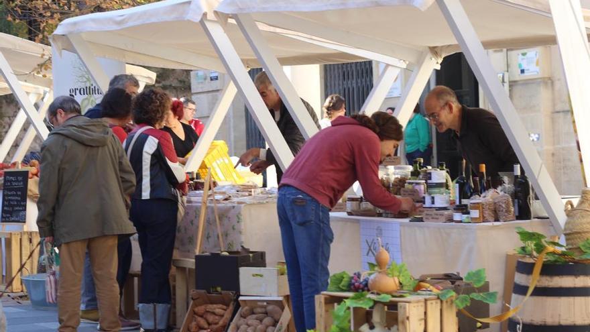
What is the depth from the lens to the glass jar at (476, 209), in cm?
1091.1
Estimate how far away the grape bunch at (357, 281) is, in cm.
951.3
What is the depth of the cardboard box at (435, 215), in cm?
1126.8
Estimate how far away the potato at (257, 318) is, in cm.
1250.3
